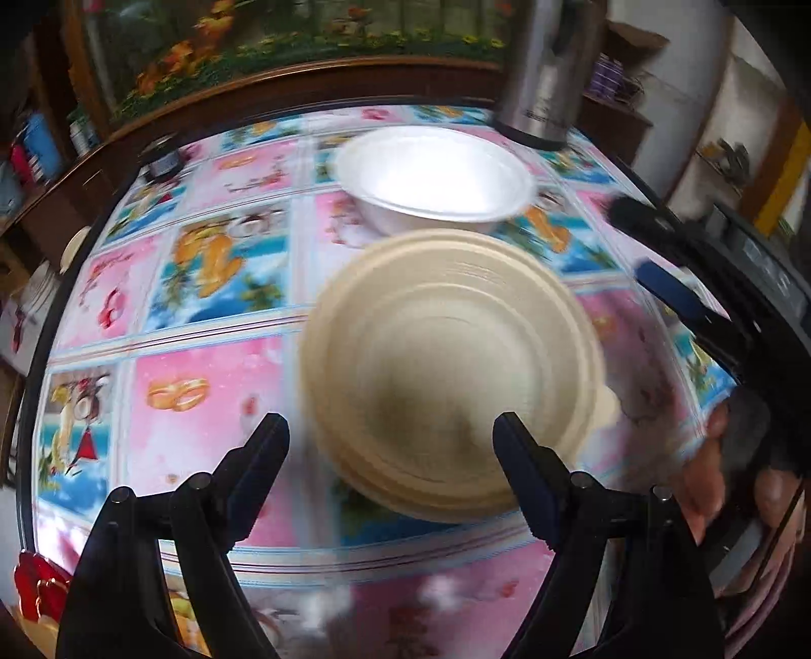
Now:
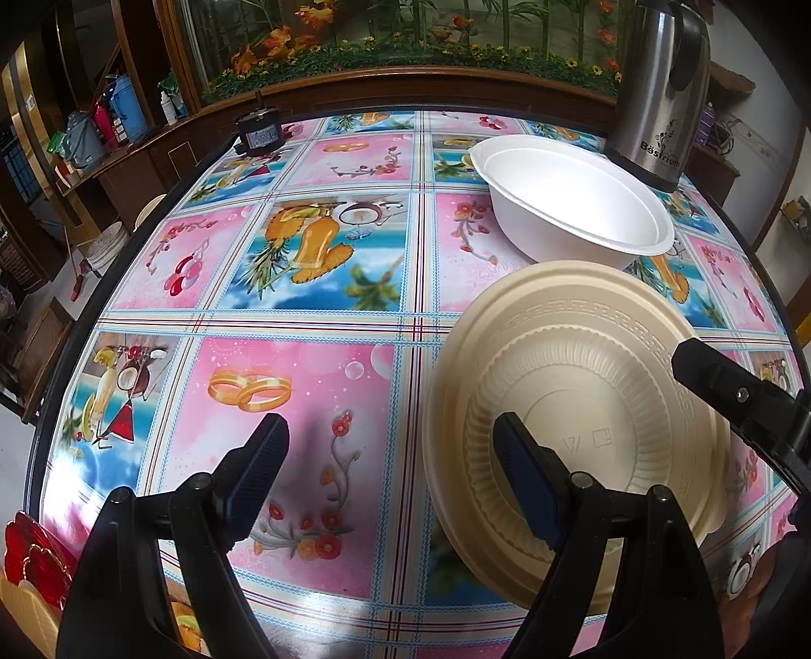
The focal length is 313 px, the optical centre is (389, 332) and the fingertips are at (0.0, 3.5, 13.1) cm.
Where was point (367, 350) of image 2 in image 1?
[261, 343]
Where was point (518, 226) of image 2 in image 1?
[380, 216]
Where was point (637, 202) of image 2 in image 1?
[500, 171]
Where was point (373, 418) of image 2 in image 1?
[273, 397]
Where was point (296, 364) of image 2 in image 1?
[210, 365]
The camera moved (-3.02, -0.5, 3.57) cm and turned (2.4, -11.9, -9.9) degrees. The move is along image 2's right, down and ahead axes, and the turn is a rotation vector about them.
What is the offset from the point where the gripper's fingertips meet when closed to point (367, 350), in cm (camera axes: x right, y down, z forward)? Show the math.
In image 1: (261, 343)
Lens distortion: too large to triangulate
Estimated depth: about 16.5 cm
Right of the camera = (x - centre x) * depth / focal length = (367 - 389) * 16.5 / 313 = -1.2 cm
Down from the camera = (y - centre y) * depth / focal length = (350 - 332) * 16.5 / 313 = 0.9 cm
From the fingertips = (right, down, depth) - fingertips = (-1.2, 0.9, 16.5) - (0.0, 3.5, 13.1) = (-1.2, -2.6, 3.4) cm
Is that point where the fingertips would close? no
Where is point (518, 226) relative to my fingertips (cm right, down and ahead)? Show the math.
In image 1: (380, 216)
Lens distortion: too large to triangulate
Estimated depth: about 16.6 cm
Right of the camera: about 7.6 cm
Down from the camera: about -6.2 cm
From the fingertips = (right, down, depth) - fingertips = (7.6, -6.2, 16.6) - (0.0, 3.5, 13.1) = (7.6, -9.7, 3.5) cm
Is that point where the fingertips would close? no
